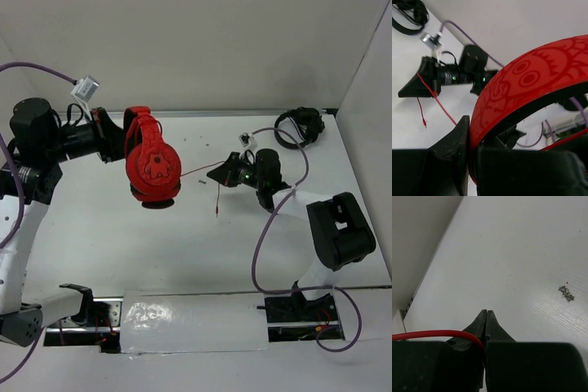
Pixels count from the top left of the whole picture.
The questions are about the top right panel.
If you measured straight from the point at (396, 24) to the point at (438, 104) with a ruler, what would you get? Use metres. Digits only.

0.364

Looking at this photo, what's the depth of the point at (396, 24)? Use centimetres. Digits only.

66.5

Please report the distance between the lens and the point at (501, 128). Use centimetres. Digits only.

8.9

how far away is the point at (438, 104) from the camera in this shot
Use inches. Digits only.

25.3

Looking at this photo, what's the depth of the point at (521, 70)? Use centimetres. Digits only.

8.7

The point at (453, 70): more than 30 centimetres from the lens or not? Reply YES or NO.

YES

